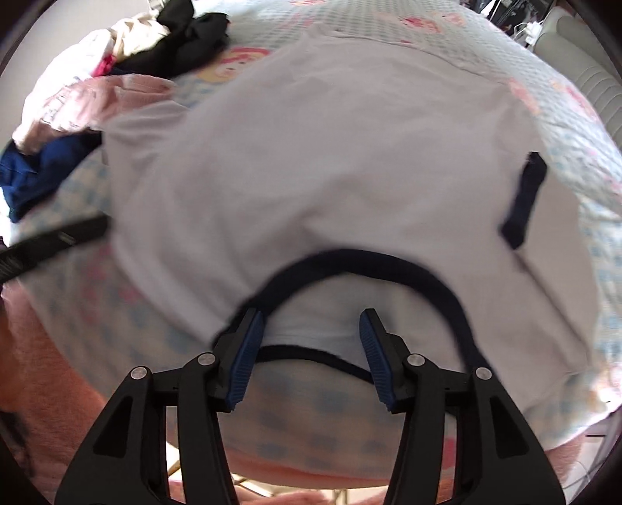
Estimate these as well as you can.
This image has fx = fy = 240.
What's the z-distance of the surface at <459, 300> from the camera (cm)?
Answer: Looks like 10.1 cm.
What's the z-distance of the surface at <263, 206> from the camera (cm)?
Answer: Looks like 12.7 cm.
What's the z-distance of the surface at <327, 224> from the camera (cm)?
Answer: Looks like 12.2 cm.
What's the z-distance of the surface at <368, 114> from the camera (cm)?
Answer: Looks like 15.5 cm.
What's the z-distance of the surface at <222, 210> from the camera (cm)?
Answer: Looks like 12.9 cm.
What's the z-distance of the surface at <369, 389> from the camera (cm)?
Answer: Looks like 9.7 cm.
